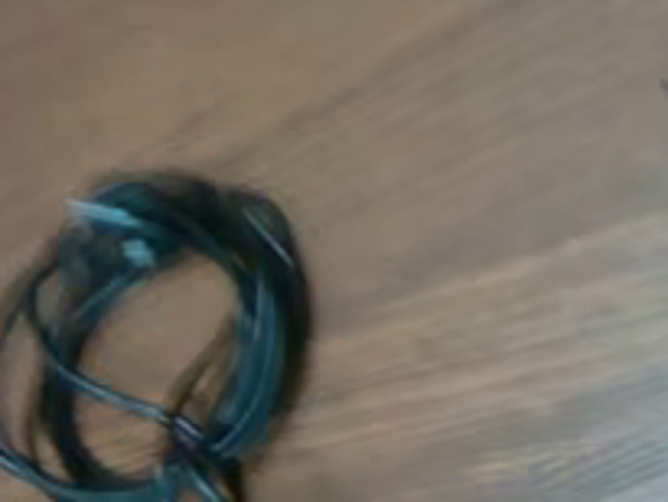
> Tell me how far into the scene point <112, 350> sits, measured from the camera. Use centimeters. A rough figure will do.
Roughly 47 centimeters from the viewpoint.
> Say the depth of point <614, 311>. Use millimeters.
350 millimeters from the camera.
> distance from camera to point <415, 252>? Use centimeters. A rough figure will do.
Somewhere near 40 centimeters.
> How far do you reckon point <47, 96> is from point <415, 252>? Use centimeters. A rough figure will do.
Roughly 23 centimeters in a straight line.
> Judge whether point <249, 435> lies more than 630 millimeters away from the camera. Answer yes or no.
no
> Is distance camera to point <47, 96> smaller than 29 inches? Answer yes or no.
yes
